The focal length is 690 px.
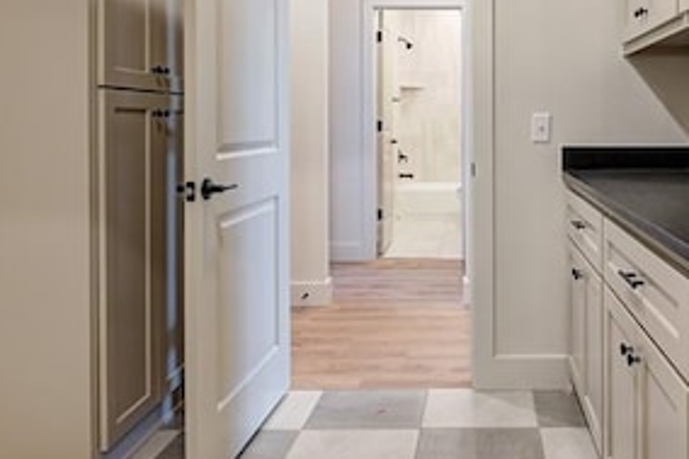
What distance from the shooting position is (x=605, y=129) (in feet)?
8.57

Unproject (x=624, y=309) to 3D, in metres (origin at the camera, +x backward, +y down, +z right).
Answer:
(-1.61, 0.20, 0.67)

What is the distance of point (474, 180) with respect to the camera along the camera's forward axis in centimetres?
275

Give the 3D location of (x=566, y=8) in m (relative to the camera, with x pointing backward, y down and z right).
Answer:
(-2.58, -0.88, 0.88)

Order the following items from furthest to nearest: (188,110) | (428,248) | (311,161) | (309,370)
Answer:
(428,248) > (311,161) > (309,370) > (188,110)

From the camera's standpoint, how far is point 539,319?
2794 mm

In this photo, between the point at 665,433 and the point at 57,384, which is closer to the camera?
the point at 665,433

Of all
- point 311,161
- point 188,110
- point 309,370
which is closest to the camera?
point 188,110

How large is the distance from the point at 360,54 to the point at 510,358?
9.49 feet

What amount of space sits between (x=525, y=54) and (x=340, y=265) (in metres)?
3.00

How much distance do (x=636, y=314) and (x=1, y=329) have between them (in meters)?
1.79

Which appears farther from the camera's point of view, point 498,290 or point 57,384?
point 498,290

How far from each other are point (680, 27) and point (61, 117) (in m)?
1.81

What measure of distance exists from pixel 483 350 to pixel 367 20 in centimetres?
297

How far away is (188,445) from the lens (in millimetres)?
2209

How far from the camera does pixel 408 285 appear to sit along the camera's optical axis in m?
4.69

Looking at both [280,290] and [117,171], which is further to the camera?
[280,290]

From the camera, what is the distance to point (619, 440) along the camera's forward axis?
1753 mm

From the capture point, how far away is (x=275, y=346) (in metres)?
2.88

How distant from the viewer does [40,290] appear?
90.2 inches

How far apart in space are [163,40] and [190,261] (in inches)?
35.3

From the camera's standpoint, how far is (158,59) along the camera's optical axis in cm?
256

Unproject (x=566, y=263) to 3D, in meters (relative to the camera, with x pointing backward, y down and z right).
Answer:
(-2.69, 0.14, 0.88)
